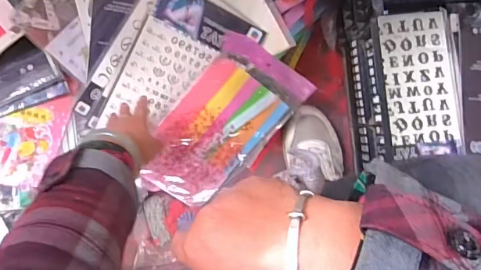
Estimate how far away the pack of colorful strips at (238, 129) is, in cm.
68.3
